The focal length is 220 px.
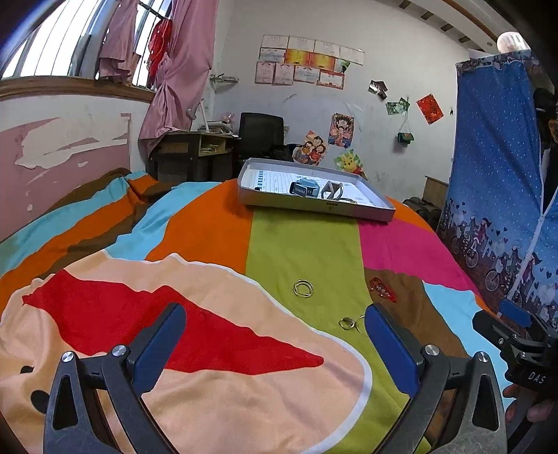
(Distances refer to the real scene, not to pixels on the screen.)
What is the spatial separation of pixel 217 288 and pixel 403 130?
8.306 ft

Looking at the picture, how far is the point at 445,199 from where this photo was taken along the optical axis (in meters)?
1.043

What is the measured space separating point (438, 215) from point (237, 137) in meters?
1.658

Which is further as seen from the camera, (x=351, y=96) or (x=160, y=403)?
(x=351, y=96)

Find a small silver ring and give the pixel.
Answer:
[346,322]

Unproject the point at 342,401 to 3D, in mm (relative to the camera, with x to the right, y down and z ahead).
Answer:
(63, 150, 156)

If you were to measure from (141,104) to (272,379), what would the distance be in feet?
4.558

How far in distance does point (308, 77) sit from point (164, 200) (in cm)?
211.3

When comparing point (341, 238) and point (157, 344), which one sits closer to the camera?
point (157, 344)

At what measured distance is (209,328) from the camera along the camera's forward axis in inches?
8.39

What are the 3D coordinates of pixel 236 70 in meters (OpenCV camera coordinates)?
(-0.415, -1.851, 1.713)

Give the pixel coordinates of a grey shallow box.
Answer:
(316,206)

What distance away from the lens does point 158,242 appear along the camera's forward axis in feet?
1.186

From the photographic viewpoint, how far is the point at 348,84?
1706 mm

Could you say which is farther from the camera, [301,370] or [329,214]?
[329,214]

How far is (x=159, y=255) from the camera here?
1.056 feet

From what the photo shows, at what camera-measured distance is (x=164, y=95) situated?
3.299ft

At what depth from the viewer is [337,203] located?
395 millimetres

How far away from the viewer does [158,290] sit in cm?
22.4

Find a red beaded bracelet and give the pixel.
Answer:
[383,289]
